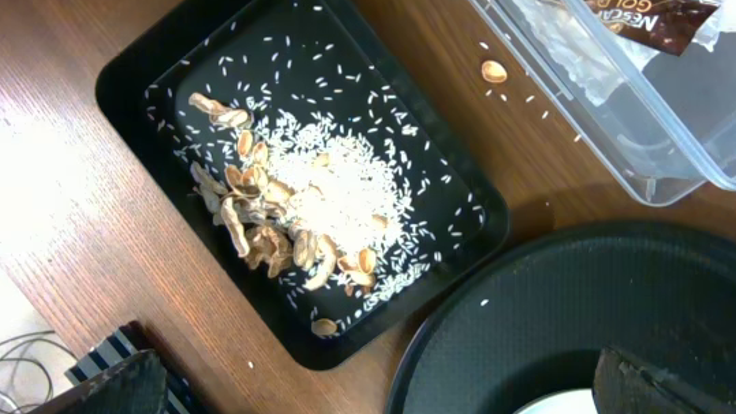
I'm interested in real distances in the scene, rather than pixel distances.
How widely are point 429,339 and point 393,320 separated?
3.5 cm

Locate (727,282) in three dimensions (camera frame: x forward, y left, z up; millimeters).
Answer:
(331, -280, -58)

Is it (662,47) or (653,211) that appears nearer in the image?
(662,47)

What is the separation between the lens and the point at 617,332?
0.340 meters

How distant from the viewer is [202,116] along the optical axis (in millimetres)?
357

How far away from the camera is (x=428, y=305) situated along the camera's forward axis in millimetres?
353

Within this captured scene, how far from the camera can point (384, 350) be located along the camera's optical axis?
35.6 cm

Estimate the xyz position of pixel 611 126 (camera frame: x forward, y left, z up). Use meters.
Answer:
(0.333, -0.186, 0.062)

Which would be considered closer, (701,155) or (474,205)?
(701,155)

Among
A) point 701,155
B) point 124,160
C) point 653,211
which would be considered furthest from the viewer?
point 124,160

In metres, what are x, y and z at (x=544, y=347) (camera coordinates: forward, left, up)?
(0.345, -0.141, -0.112)

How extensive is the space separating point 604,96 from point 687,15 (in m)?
0.069

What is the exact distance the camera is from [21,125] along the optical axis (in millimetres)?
370

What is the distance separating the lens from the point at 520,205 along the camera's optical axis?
0.345m

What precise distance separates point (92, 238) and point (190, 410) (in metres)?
0.162

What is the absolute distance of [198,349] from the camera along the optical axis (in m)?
0.366

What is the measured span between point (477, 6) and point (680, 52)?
0.473 feet

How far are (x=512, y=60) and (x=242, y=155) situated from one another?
0.735 feet

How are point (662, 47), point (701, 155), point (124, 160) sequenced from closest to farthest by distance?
point (701, 155), point (662, 47), point (124, 160)

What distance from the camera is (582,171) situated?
341mm

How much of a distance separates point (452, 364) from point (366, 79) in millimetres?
236

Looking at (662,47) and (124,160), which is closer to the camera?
(662,47)

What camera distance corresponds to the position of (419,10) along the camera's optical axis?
0.346m
